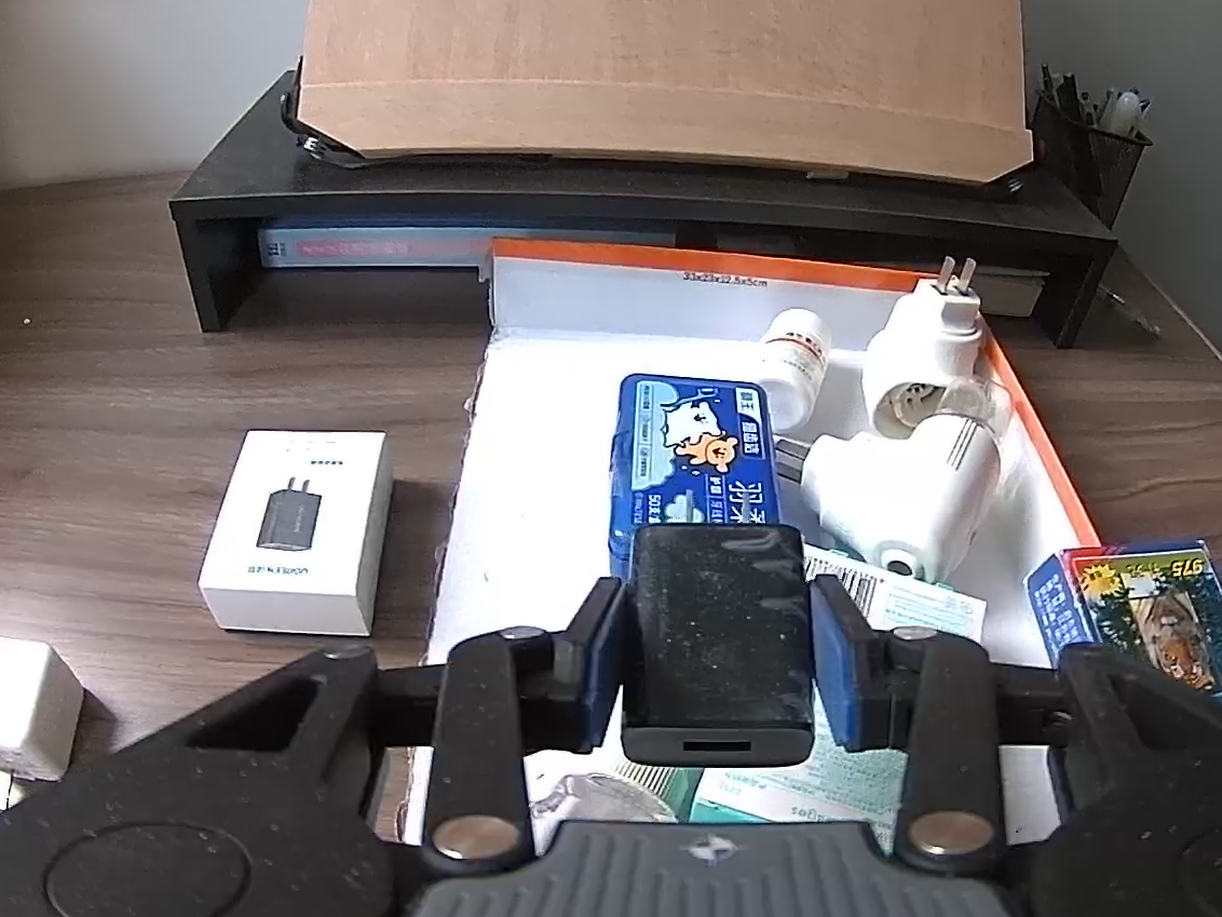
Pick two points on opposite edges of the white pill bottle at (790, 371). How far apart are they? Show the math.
Physical size: about 2.8 cm
Edge pixels: (758, 367), (823, 376)
Size in pixels = sqrt((823 - 758)^2 + (376 - 367)^2) = 66 px
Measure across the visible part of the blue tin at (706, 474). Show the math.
Physical size: about 5.8 cm
Edge pixels: (610, 474), (774, 474)
Size in pixels = 774 - 610 = 164 px
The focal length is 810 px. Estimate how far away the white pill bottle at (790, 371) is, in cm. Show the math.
Depth = focal length * physical size / size in pixels = 810 * 2.8 / 66 = 34.4 cm
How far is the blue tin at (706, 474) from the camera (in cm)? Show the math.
Depth = focal length * physical size / size in pixels = 810 * 5.8 / 164 = 28.6 cm
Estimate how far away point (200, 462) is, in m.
0.288
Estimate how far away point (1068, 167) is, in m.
0.534
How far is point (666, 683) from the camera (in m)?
0.128
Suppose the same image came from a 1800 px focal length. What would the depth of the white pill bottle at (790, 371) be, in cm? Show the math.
Depth = focal length * physical size / size in pixels = 1800 * 2.8 / 66 = 76.4 cm
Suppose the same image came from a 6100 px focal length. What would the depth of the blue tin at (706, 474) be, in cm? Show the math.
Depth = focal length * physical size / size in pixels = 6100 * 5.8 / 164 = 215.7 cm
